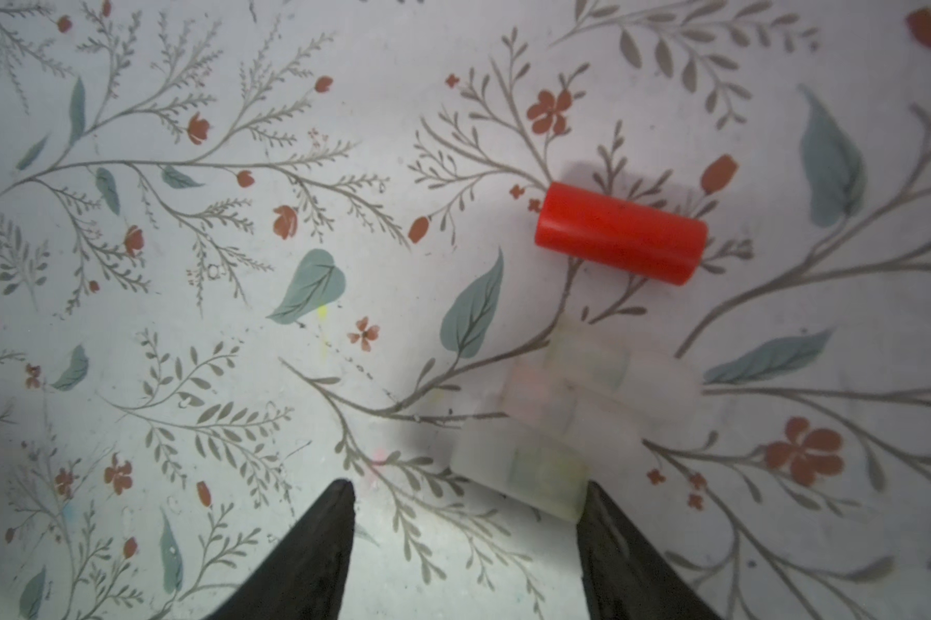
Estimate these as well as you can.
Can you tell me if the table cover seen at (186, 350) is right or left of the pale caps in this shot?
left
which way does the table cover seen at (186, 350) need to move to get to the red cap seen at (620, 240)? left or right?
right
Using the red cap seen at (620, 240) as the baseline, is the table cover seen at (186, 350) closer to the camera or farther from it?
farther
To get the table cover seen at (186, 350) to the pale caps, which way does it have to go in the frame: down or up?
down
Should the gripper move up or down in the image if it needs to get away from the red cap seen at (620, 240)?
down
